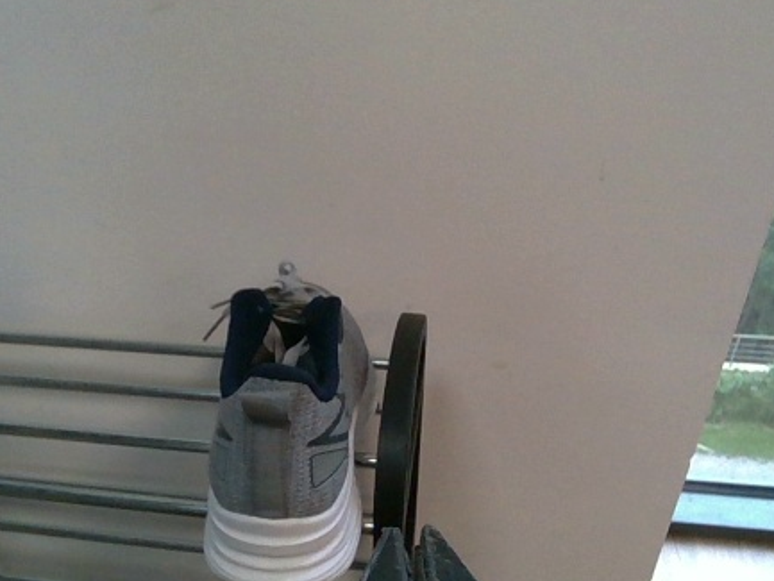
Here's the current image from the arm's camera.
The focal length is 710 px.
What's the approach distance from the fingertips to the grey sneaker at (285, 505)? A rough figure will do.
19 centimeters
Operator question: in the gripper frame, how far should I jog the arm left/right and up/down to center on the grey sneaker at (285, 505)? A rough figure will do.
left: 4 centimeters; down: 14 centimeters
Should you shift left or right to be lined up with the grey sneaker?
left
